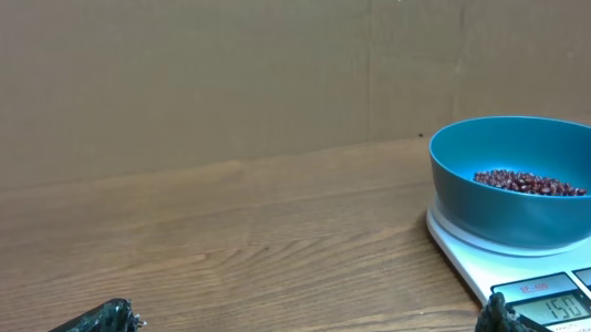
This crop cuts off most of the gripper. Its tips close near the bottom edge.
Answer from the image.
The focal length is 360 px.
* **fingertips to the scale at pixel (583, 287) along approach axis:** 15.2 cm.
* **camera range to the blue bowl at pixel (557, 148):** 36.8 cm.
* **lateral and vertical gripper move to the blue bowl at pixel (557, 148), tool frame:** 25.4 cm to the right; 4.9 cm down.
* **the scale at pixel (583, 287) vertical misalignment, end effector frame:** 12.1 cm down.
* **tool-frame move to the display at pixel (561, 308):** 19.2 cm to the right; 12.7 cm down; 13.5 cm forward.
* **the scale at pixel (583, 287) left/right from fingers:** 21.8 cm to the right.
